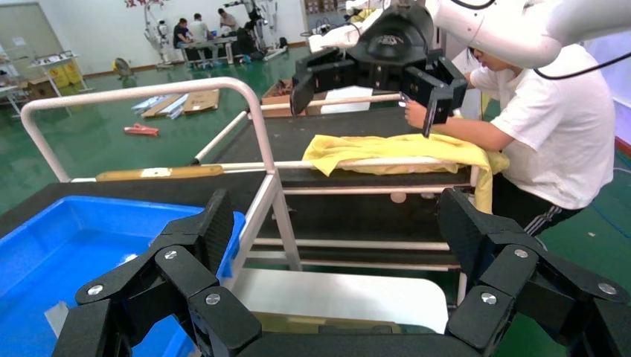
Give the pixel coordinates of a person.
x=551, y=134

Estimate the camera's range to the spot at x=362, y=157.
115.0 cm

